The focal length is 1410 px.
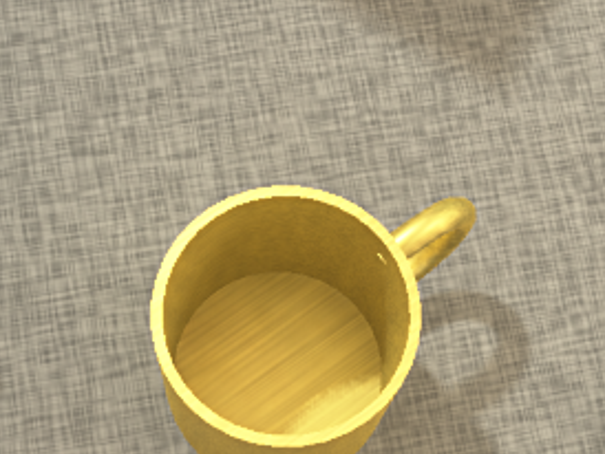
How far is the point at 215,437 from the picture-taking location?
0.407 metres

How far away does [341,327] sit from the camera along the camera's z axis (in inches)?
19.02

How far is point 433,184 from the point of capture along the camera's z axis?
0.505 metres

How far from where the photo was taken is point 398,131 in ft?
1.673

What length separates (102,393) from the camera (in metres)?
0.477

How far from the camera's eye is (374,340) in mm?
482

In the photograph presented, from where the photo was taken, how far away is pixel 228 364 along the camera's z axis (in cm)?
47.7

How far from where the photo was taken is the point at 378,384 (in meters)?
0.478
